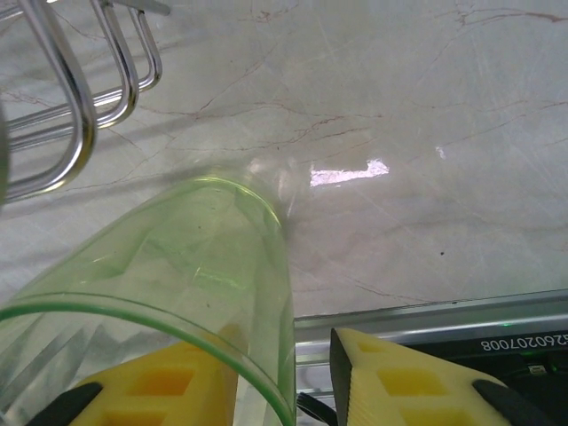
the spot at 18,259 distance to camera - 18.4 centimetres
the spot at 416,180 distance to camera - 14.1 centimetres
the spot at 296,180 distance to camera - 14.6 centimetres
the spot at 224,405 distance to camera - 7.3 centimetres
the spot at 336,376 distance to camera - 8.4 centimetres
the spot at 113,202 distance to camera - 16.0 centimetres
